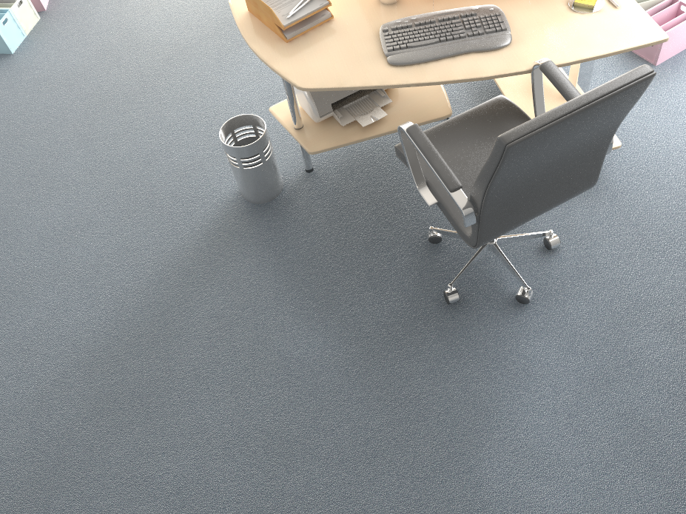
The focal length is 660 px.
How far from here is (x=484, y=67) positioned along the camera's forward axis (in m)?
2.34

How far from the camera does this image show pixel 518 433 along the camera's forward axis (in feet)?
7.49

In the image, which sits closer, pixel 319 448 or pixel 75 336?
pixel 319 448

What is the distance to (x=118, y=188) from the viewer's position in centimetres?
328

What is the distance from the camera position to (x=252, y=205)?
3.09m

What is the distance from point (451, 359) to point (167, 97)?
2.22 m

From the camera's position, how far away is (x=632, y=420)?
2255 mm

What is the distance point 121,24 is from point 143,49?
1.14ft

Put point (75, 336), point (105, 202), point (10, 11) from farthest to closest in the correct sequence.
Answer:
point (10, 11), point (105, 202), point (75, 336)

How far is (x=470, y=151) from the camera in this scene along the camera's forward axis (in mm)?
2365

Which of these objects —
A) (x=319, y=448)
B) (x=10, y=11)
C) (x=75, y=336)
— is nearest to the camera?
(x=319, y=448)

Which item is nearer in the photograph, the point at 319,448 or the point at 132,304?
the point at 319,448

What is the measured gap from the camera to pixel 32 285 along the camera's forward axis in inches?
117

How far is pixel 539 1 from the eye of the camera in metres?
2.53

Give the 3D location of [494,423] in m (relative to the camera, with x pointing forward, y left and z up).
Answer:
(2.31, -0.54, -0.59)

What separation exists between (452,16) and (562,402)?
1.49m

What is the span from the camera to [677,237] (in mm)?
2676

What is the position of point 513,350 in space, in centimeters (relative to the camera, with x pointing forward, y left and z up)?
(247, -65, -35)

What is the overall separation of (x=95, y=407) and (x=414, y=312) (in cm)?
131

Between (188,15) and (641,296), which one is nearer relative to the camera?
(641,296)

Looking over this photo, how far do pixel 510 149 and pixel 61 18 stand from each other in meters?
3.65

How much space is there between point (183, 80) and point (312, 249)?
1.49 m

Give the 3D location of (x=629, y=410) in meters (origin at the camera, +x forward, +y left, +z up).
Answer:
(2.28, -1.00, -0.54)
